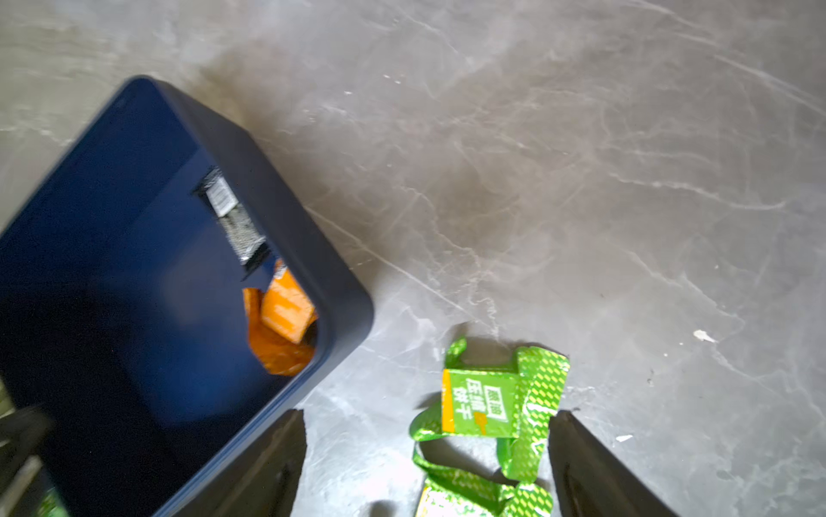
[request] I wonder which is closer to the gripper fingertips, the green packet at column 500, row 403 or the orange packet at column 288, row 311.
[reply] The green packet
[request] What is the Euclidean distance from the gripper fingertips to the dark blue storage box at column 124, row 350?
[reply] 0.265 m
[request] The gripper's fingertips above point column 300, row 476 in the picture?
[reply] Yes
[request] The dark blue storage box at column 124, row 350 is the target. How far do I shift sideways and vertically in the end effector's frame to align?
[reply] Left: 0.231 m / down: 0.073 m
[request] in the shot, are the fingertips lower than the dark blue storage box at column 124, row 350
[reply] Yes
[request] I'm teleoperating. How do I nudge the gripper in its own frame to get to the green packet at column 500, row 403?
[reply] Right: 0.044 m / down: 0.048 m / forward: 0.047 m
